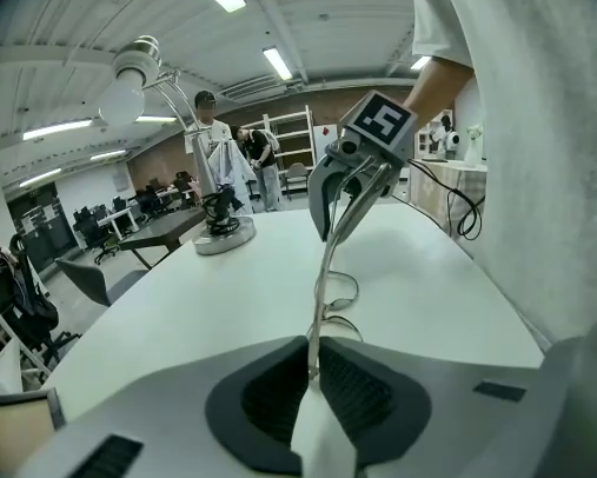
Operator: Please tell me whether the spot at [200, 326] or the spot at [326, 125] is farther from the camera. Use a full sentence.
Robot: Between the spot at [200, 326] and the spot at [326, 125], the one lying at greater depth is the spot at [326, 125].
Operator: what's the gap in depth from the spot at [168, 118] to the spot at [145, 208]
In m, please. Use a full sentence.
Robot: From the viewpoint, the spot at [145, 208] is farther than the spot at [168, 118] by approximately 1.11 m.
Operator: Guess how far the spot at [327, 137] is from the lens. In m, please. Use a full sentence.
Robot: Along the camera's viewing axis, the spot at [327, 137] is 3.75 m out.
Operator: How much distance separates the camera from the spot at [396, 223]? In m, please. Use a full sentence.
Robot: In this image, the depth of the spot at [396, 223] is roughly 0.36 m.
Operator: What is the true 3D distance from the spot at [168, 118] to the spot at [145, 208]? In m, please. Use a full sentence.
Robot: A straight line from the spot at [168, 118] to the spot at [145, 208] would be 2.73 m long.
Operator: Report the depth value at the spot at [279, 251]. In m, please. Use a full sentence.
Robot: The picture puts the spot at [279, 251] at a depth of 0.33 m.
